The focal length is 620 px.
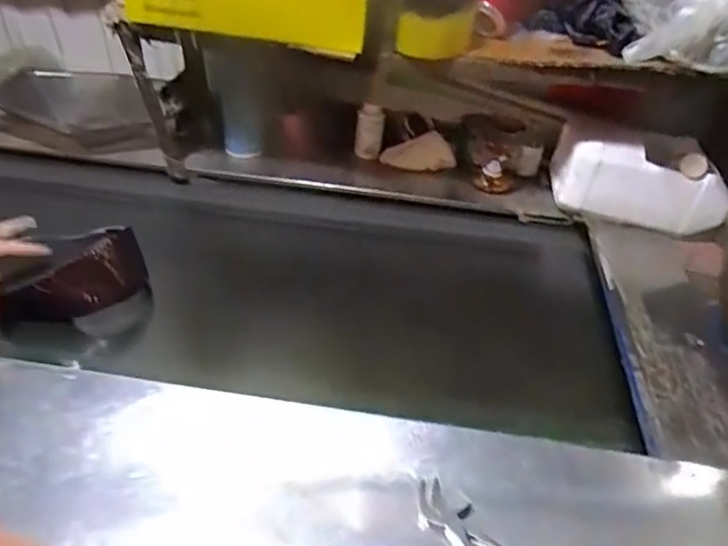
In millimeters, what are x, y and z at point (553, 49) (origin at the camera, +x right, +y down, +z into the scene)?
(293, -346, 958)

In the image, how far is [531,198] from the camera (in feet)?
3.714

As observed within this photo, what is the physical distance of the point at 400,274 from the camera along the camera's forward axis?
1020mm

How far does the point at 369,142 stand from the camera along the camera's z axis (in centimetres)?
116.8

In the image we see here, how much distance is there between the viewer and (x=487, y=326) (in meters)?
1.026

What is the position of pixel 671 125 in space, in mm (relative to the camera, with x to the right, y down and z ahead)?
(571, -273, 1152)

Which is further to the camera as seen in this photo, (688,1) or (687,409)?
(688,1)

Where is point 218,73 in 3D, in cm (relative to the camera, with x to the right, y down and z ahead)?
(-22.6, -30.9, 96.4)

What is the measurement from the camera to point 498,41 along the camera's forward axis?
93.1 cm

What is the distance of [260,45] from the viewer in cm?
86.9

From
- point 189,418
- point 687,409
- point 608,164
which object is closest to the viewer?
point 189,418

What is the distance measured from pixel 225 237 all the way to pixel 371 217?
0.238m

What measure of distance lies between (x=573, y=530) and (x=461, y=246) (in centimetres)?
53.3

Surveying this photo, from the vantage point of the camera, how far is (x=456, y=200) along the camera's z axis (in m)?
1.089

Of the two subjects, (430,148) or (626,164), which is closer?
(626,164)

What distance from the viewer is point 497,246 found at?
3.370 feet

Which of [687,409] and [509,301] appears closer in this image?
[687,409]

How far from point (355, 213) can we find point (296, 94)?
0.227m

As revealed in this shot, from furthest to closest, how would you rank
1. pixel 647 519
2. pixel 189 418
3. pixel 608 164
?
pixel 608 164 → pixel 189 418 → pixel 647 519

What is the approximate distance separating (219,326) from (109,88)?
20.58 inches

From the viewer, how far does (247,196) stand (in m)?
1.051

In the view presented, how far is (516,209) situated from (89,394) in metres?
0.761

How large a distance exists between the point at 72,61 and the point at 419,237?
72.8 cm
